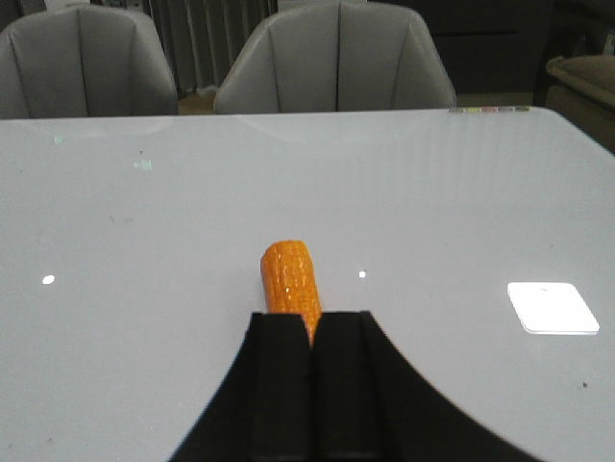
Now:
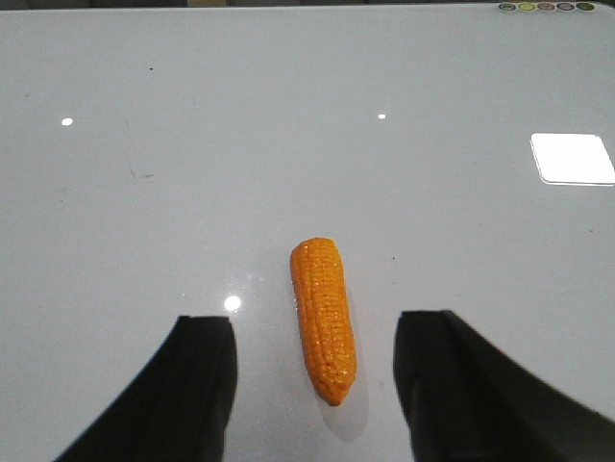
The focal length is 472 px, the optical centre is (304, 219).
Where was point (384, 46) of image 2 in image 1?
[352, 136]
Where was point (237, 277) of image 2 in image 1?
[207, 289]
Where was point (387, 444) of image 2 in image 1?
hidden
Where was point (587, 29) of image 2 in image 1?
[527, 123]
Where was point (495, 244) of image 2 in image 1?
[463, 259]
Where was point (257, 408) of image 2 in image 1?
hidden
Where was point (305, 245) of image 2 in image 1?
[275, 246]
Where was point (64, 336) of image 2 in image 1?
[15, 340]
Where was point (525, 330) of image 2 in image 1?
[500, 321]
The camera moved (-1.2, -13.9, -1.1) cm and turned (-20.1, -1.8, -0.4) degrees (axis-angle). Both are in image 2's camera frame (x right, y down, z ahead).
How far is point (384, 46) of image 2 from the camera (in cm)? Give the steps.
In image 1: (352, 136)
Lens distortion: small
With the camera's turn undone = (352, 136) rotated by (20.1, 1.8, 0.4) degrees = (376, -55)
Shift in y = -55 - 46 = -101 px
Pixels from centre = -55 - 219 = -274 px
Depth = (focal length × move down - pixels from centre × move ahead) / shift = (472 × (-13.9) - (-274) × (-1.1)) / (-101) = (-6560.8 - 301.4) / (-101) = -6862.2 / (-101) = 67.9 cm
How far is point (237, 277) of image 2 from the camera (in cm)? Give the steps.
In image 1: (207, 289)
Lens distortion: small
With the camera's turn undone = (207, 289) rotated by (20.1, 1.8, 0.4) degrees = (222, 121)
Shift in y = 121 - 277 = -156 px
Pixels from centre = 121 - 219 = -98 px
Depth = (focal length × move down - pixels from centre × move ahead) / shift = (472 × (-13.9) - (-98) × (-1.1)) / (-156) = (-6560.8 - 107.8) / (-156) = -6668.6 / (-156) = 42.7 cm
